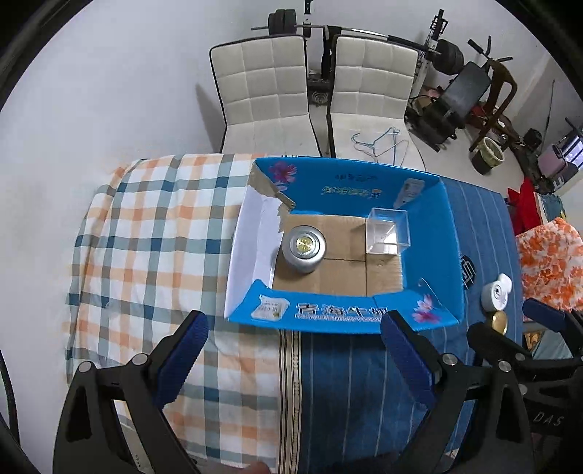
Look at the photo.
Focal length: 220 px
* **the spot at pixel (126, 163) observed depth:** 0.502 m
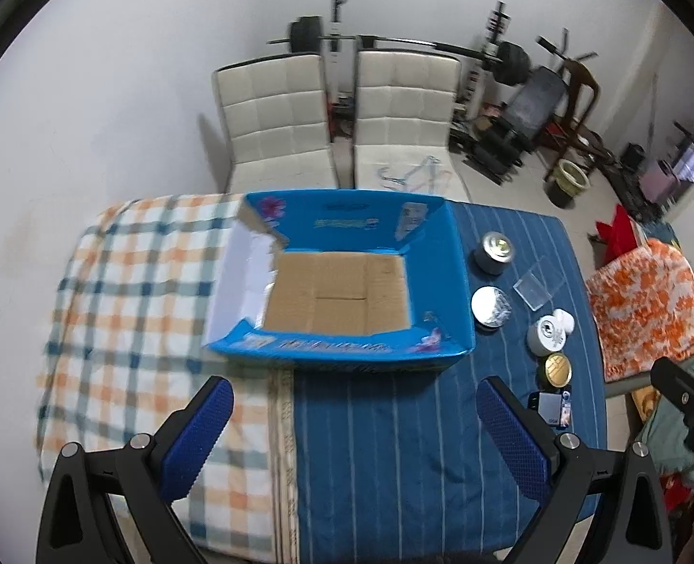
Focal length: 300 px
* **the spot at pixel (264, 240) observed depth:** 0.488 m
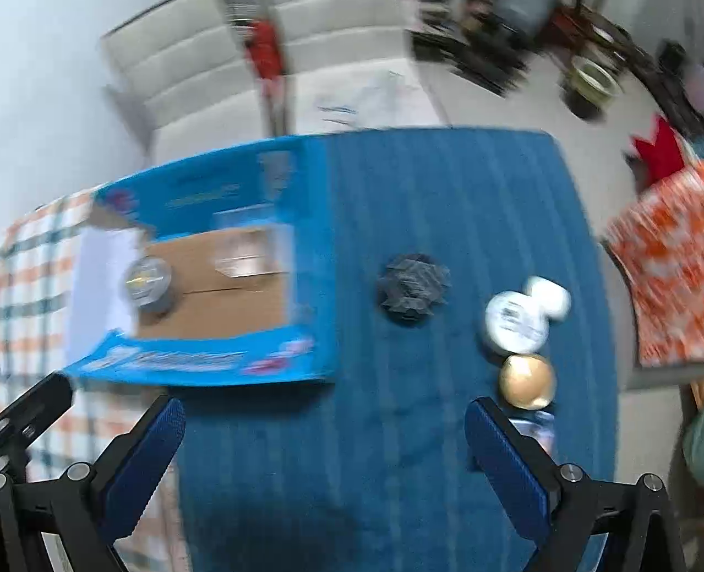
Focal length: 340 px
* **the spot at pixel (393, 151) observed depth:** 0.452 m
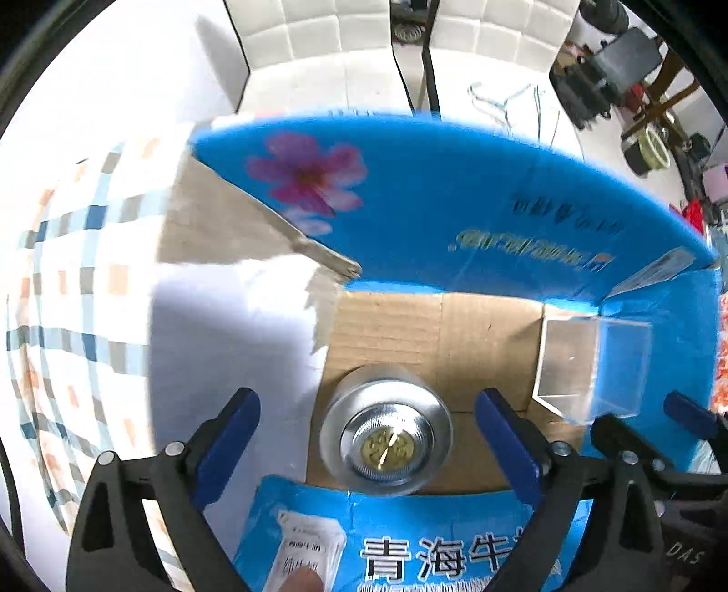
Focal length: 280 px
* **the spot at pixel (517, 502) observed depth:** 0.160 m
